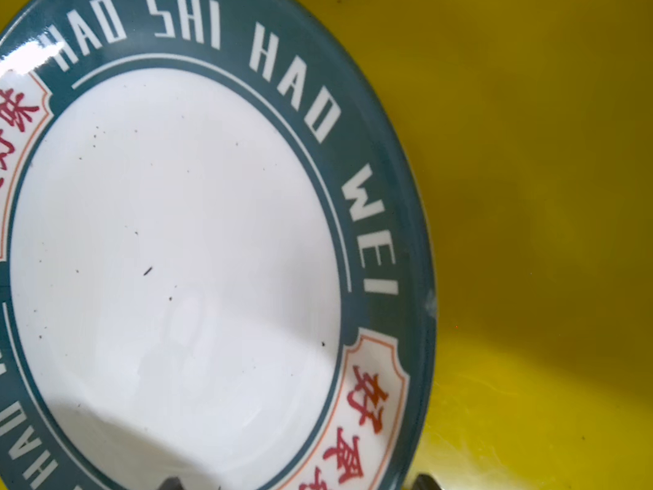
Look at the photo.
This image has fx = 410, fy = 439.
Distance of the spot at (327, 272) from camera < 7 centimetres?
No.
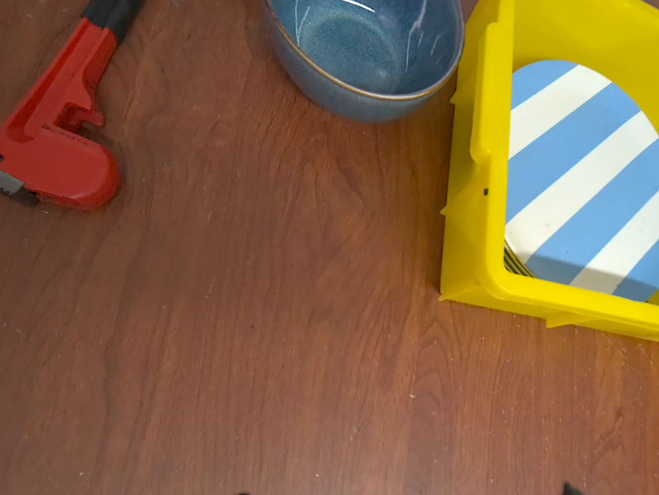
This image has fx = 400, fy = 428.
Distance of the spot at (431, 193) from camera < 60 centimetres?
Yes.
